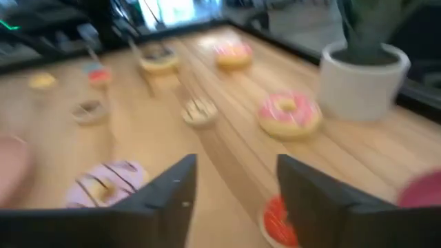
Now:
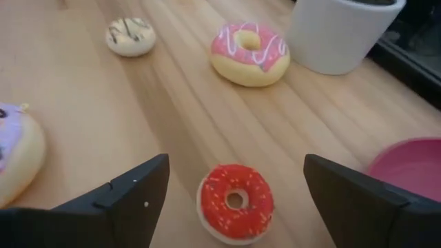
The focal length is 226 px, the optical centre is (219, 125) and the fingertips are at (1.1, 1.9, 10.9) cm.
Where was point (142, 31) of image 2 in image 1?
[208, 107]
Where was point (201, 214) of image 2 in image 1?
[265, 232]
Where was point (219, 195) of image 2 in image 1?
[276, 216]
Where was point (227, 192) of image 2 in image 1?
[281, 214]
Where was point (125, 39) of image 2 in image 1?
[196, 114]
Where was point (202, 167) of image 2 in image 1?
[260, 198]
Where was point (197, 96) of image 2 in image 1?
[251, 150]
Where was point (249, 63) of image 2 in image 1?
[288, 122]
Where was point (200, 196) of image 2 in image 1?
[263, 219]
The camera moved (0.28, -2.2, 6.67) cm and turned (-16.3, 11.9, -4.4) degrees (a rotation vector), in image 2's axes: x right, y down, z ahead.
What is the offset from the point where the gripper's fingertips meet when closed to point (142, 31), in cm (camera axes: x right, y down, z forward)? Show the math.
In image 1: (208, 107)
Lens distortion: small
Corrected for the turn = (208, 107) rotated by (16.3, -11.9, 4.4) degrees = (161, 34)
Shift in x = 161 - 142 = 19 px
Pixels from centre = 161 - 219 = -58 px
Depth = (focal length * move right - pixels from centre * move ahead) / shift = (226 * 0.28 - (-58) * 6.67) / 19 = (63.28 - (-386.86)) / 19 = 450.14 / 19 = 23.7 cm
Right of the camera = (x - centre x) * depth / focal length = (142 - 219) * 23.7 / 226 = -8.1 cm
Down from the camera = (y - centre y) * depth / focal length = (31 - 125) * 23.7 / 226 = -9.9 cm
Offset = (right, down, depth) - fingertips = (-8.1, -9.9, 23.7) - (1.1, 1.9, 10.9) = (-9.2, -11.8, 12.8) cm
Is that point where the fingertips would close? no
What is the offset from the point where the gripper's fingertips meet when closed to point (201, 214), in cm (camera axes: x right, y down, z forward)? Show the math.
In image 1: (265, 232)
Lens distortion: small
Corrected for the turn = (265, 232) rotated by (16.3, -11.9, 4.4) degrees = (210, 161)
Shift in y = 161 - 214 = -53 px
Pixels from centre = 161 - 125 = 36 px
Depth = (focal length * move down - pixels from centre * move ahead) / shift = (226 * (-2.2) - 36 * 6.67) / (-53) = (-497.2 - 240.12) / (-53) = -737.32 / (-53) = 13.9 cm
Right of the camera = (x - centre x) * depth / focal length = (201 - 219) * 13.9 / 226 = -1.1 cm
Down from the camera = (y - centre y) * depth / focal length = (214 - 125) * 13.9 / 226 = 5.5 cm
Offset = (right, down, depth) - fingertips = (-1.1, 5.5, 13.9) - (1.1, 1.9, 10.9) = (-2.2, 3.6, 3.0) cm
Is that point where the fingertips would close? no
